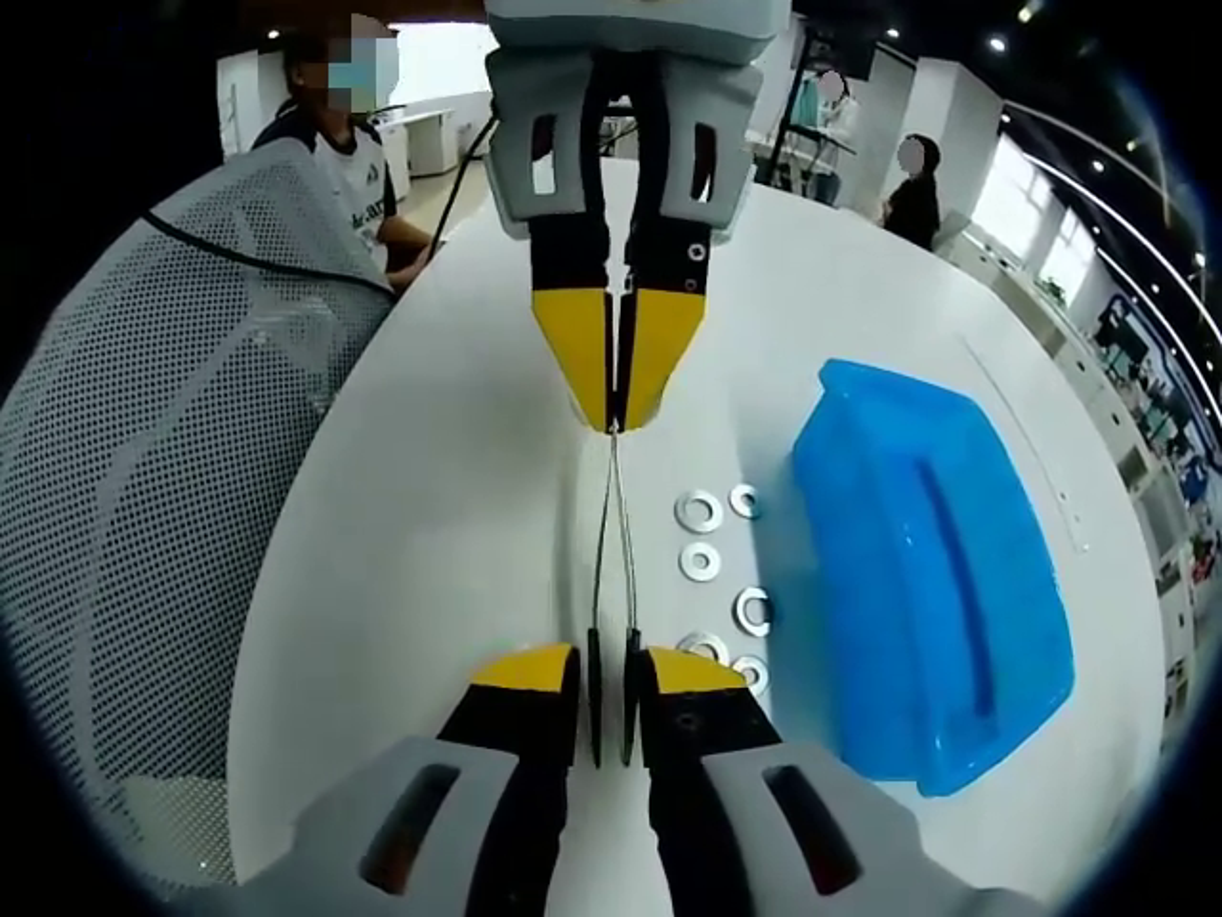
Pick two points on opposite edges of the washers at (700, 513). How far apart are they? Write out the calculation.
Physical span ≈ 1.9 cm
Edges: (682, 495), (715, 528)
Span in the image = √((715 − 682)² + (528 − 495)²) = 47 px
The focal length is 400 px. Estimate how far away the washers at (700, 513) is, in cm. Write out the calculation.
Depth = focal length × physical span / span in the image = 400 × 1.9 / 47 = 16.2 cm
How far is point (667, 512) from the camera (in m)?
0.160
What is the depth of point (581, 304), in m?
0.104
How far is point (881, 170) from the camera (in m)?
2.571
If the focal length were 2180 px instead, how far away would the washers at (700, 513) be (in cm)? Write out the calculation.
Depth = focal length × physical span / span in the image = 2180 × 1.9 / 47 = 88.1 cm
